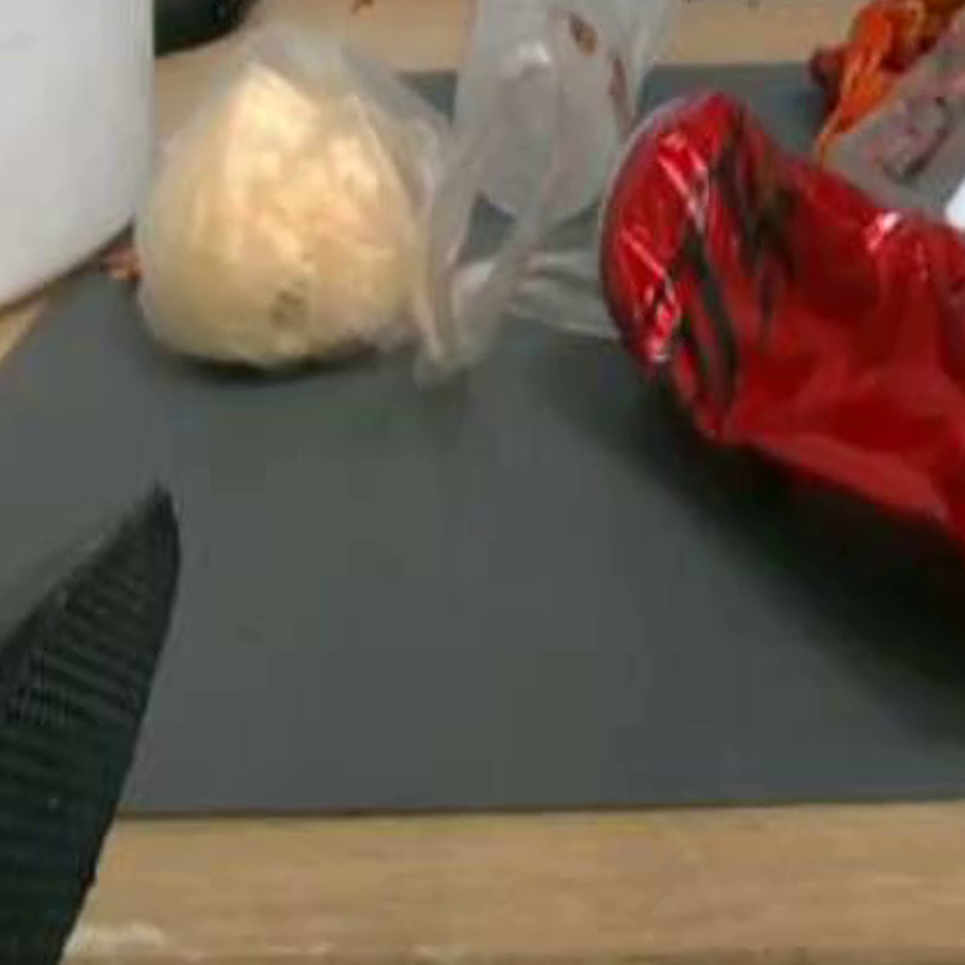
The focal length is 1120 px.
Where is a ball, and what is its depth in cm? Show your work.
Pixel: (275, 220)
Endpoints: (150, 183), (431, 210)
Span in the image = √((431 - 150)² + (210 - 183)²) = 282 px
Real span ≈ 7.8 cm
Depth = focal length × real span / span in the image = 1120 × 7.8 / 282 = 31.0 cm
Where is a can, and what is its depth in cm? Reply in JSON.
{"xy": [892, 361], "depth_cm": 23.0}
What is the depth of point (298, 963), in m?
0.18
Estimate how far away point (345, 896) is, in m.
0.19
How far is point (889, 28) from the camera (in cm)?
45.5
